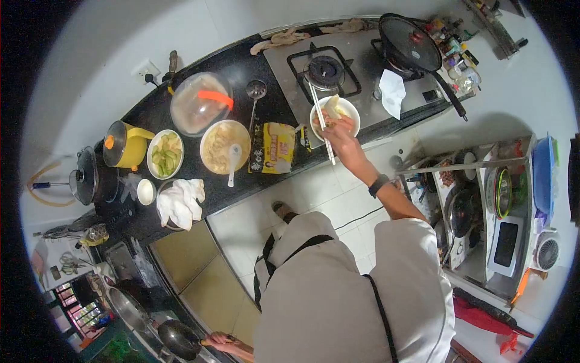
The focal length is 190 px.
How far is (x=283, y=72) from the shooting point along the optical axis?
0.571 meters

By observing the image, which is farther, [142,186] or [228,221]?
[228,221]

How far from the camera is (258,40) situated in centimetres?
55.0

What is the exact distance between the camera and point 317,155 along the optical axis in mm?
581

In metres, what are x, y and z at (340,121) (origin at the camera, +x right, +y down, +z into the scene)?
(0.120, -0.178, 0.537)

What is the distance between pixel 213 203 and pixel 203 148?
178 mm

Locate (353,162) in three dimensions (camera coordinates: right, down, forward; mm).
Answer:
(128, -44, 446)

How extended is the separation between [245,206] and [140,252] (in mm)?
777

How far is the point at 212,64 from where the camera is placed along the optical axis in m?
0.532

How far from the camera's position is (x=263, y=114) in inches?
22.41

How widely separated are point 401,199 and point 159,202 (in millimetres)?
687

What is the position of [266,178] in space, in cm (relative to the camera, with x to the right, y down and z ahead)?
(-10.4, -0.6, 56.0)

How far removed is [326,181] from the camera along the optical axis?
137.2 cm

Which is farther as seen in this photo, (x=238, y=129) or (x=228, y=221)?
(x=228, y=221)

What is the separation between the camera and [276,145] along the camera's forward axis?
1.810 ft

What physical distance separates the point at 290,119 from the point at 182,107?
14.55 inches

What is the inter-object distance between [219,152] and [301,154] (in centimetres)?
26.0

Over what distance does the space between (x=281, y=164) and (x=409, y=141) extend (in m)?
1.341

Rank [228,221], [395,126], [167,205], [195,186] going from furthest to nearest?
[228,221] > [395,126] > [195,186] > [167,205]

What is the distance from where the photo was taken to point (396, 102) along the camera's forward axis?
59.6 cm

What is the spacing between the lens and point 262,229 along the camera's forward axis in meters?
1.256

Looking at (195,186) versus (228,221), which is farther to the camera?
(228,221)

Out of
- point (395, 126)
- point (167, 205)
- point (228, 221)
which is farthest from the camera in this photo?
point (228, 221)
